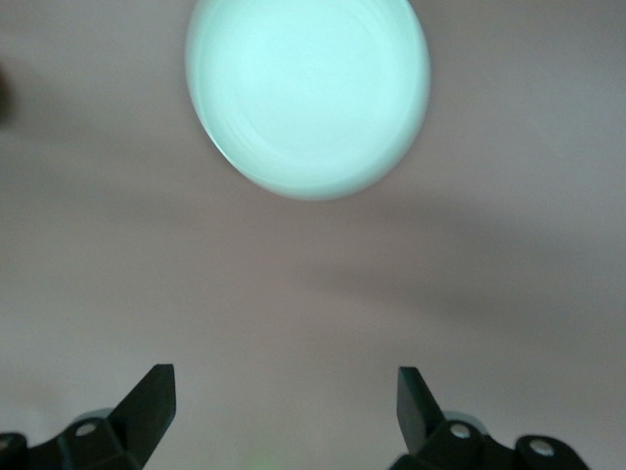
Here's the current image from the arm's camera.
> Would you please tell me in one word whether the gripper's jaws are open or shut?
Open
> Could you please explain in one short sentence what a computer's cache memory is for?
Cache memory keeps frequently used data close to the processor so that it can be reached more quickly.
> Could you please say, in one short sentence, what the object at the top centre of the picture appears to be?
It appears to be a round, pale mint-green plate.
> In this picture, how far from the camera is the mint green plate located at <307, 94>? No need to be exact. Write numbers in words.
Thirty-eight centimetres
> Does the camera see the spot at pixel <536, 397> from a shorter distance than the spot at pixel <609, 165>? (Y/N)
N
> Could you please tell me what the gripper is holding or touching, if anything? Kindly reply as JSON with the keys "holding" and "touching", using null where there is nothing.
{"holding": null, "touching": null}
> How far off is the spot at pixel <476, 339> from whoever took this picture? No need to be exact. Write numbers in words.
Forty-six centimetres
